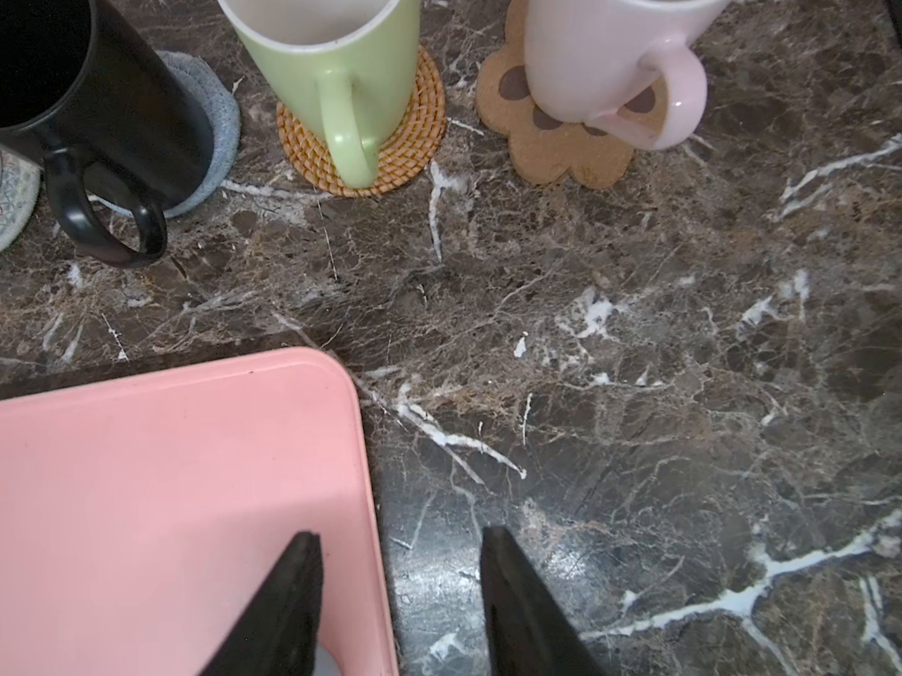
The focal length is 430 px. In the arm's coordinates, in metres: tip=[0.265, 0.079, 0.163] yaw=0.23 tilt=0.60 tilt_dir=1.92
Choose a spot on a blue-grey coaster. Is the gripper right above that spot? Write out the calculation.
Blue-grey coaster: at (219, 95)
Going straight down, the gripper lands at: (423, 441)
Error right in the image ≈ -0.130 m
Error up in the image ≈ 0.200 m
Image right, in the arm's axes = (cos(yaw), sin(yaw)) = (cos(0.23), sin(0.23)) = (0.974, 0.228)
Image up, in the arm's axes = (-sin(yaw), cos(yaw)) = (-0.228, 0.974)
Move = error right × image right + error up × image up = -0.130 × (0.974, 0.228) + 0.200 × (-0.228, 0.974) = (-0.172, 0.165) m
Goal = tip + move = (0.265, 0.079) + (-0.172, 0.165) = (0.093, 0.244) m
Distance to move = √((-0.172)² + 0.165²) = 0.238 m
Lined up (within 0.02 m)? 0.238 ≥ 0.02, so no
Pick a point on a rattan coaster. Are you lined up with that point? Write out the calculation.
Rattan coaster: at (409, 150)
Going straight down, the gripper lands at: (423, 441)
Error right in the image ≈ -0.008 m
Error up in the image ≈ 0.163 m
Image right, in the arm's axes = (cos(yaw), sin(yaw)) = (cos(0.23), sin(0.23)) = (0.974, 0.228)
Image up, in the arm's axes = (-sin(yaw), cos(yaw)) = (-0.228, 0.974)
Move = error right × image right + error up × image up = -0.008 × (0.974, 0.228) + 0.163 × (-0.228, 0.974) = (-0.045, 0.157) m
Goal = tip + move = (0.265, 0.079) + (-0.045, 0.157) = (0.220, 0.236) m
Distance to move = √((-0.045)² + 0.157²) = 0.163 m
Lined up (within 0.02 m)? 0.163 ≥ 0.02, so no
